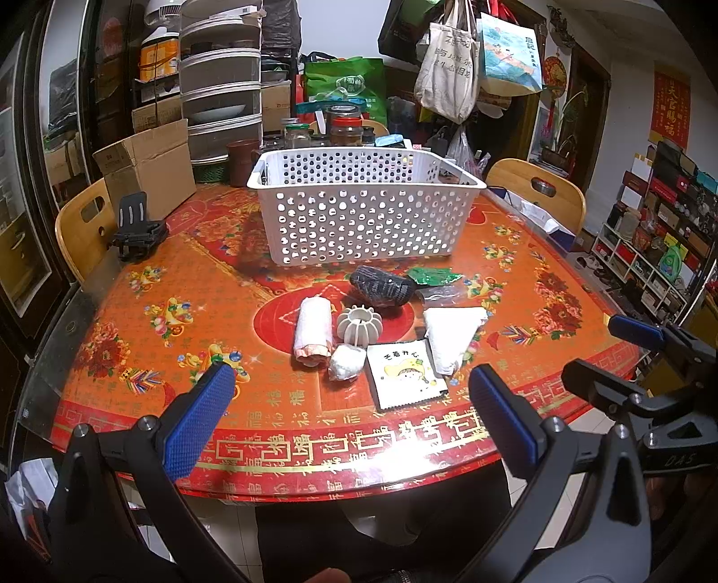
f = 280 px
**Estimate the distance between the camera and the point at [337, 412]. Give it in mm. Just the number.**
219

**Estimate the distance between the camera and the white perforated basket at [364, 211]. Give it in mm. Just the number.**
311

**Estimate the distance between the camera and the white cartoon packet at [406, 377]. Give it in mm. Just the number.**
233

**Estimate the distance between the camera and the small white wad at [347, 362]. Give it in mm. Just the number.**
228

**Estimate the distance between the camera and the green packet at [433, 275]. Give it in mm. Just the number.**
337

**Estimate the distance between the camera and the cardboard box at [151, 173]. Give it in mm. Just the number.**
410

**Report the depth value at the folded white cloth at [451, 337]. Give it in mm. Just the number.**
255

